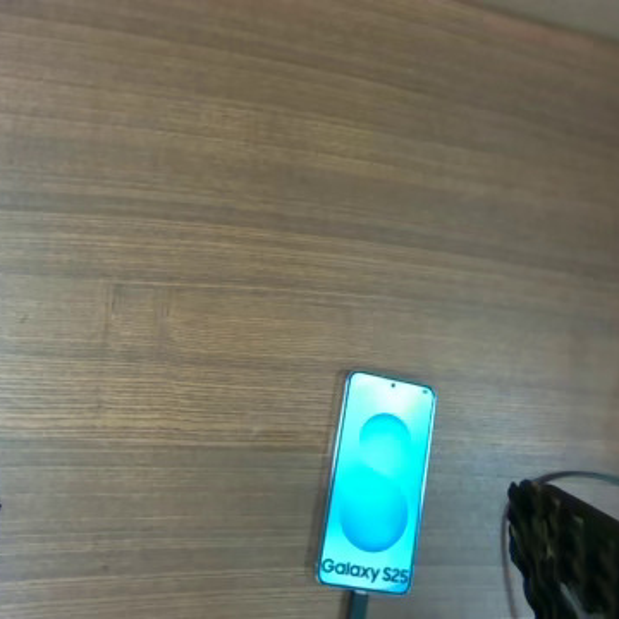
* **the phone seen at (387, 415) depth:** 0.40 metres.
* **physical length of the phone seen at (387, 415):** 0.14 metres.
